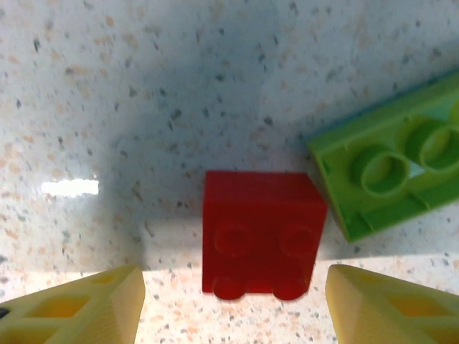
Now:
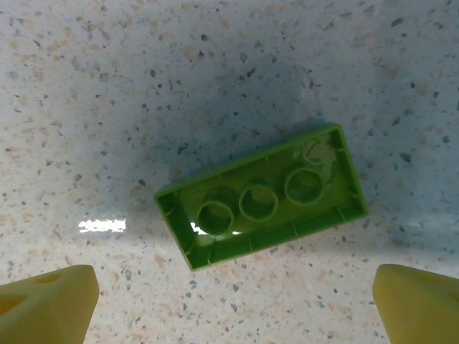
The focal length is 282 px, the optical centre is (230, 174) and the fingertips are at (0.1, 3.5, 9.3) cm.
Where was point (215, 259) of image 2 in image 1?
[379, 225]
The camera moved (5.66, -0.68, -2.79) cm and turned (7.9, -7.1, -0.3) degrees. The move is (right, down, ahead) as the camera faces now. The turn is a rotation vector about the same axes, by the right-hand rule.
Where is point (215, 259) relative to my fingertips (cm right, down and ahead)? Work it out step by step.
Match in image 1: (379, 225)
Lens distortion: small
With the camera's turn undone = (379, 225) rotated by (-7.9, 7.1, 0.3) degrees = (434, 273)
Shift in x = 434 − 215 = 219 px
Pixels from centre = 434 − 230 = 204 px
Depth = (focal length × move right − pixels from centre × move ahead) / shift = (282 × 5.66 − 204 × (-2.79)) / 219 = (1596.12 − (-569.16)) / 219 = 2165.28 / 219 = 9.9 cm
Right of the camera = (x − centre x) × depth / focal length = (215 − 230) × 9.9 / 282 = -0.5 cm
Down from the camera = (y − centre y) × depth / focal length = (259 − 174) × 9.9 / 282 = 3.0 cm
From the fingertips = (right, down, depth) − fingertips = (-0.5, 3.0, 9.9) − (0.1, 3.5, 9.3) = (-0.6, -0.5, 0.6) cm
If I closed now, would that point be between the fingertips? maybe
